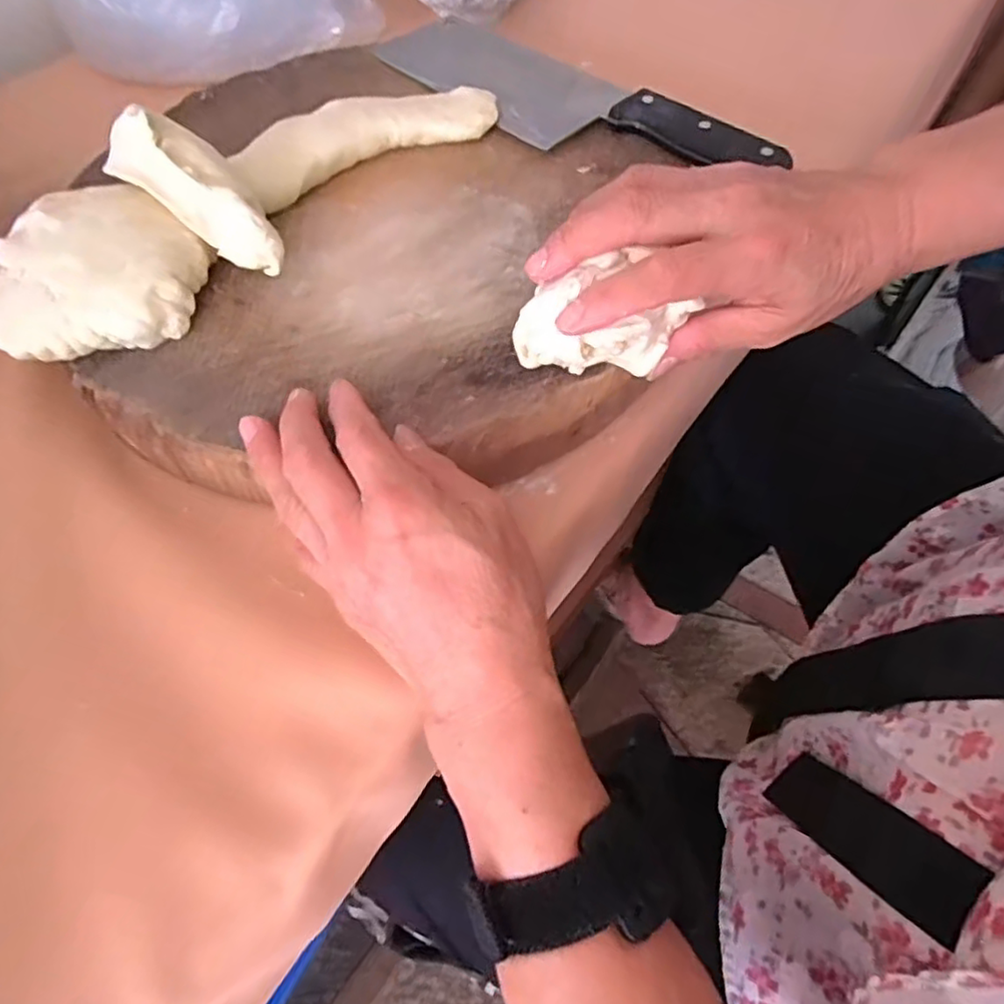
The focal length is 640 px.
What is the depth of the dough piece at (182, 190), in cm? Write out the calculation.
Edge pixels: (112, 125), (283, 252)
Real size: about 10.4 cm
Size in the image = sqrt((283 - 112)^2 + (252 - 125)^2) = 213 px
Depth = focal length * real size / size in the image = 640 * 10.4 / 213 = 31.2 cm
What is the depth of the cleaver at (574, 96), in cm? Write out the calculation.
Edge pixels: (420, 29), (791, 167)
Real size: about 24.4 cm
Size in the image = sqrt((791 - 420)^2 + (167 - 29)^2) = 396 px
Depth = focal length * real size / size in the image = 640 * 24.4 / 396 = 39.4 cm
